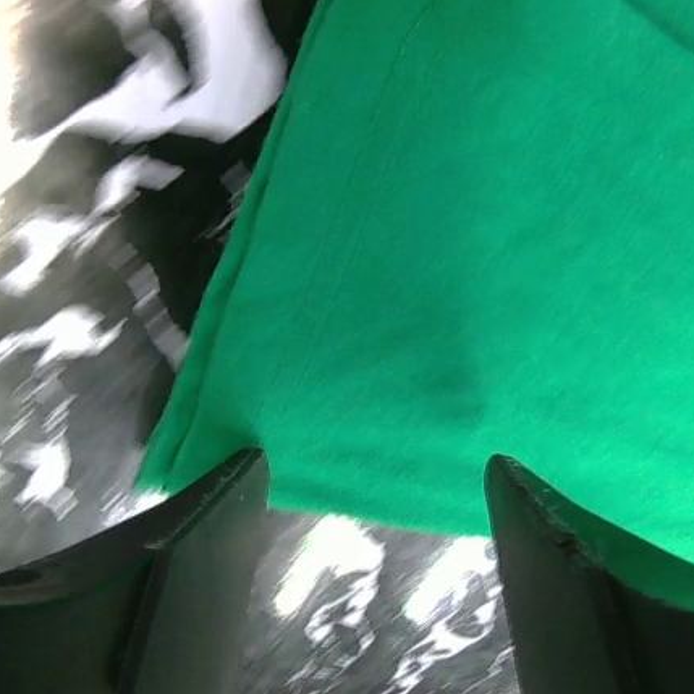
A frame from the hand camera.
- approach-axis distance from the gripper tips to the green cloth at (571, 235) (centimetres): 4
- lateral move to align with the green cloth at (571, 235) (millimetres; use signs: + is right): 44
